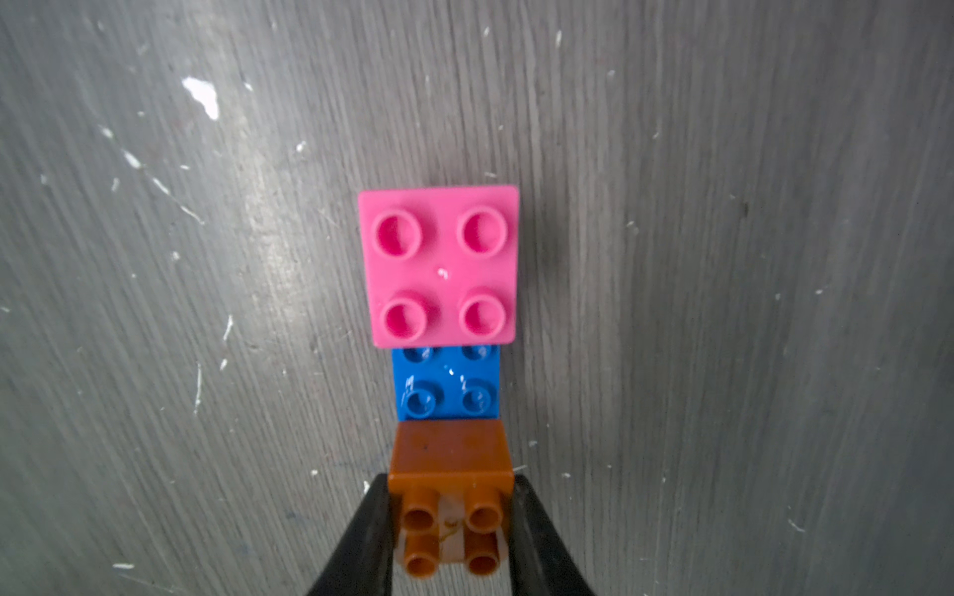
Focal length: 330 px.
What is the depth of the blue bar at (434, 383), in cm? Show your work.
True size ≈ 2.9 cm
Edge pixels: (394, 385), (499, 381)
Apparent size = √((499 - 394)² + (385 - 381)²) = 105 px
Depth = focal length × true size / apparent size = 330 × 2.9 / 105 = 9.1 cm
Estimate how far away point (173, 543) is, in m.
0.14
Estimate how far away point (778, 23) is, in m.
0.09
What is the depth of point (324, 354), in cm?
11.6
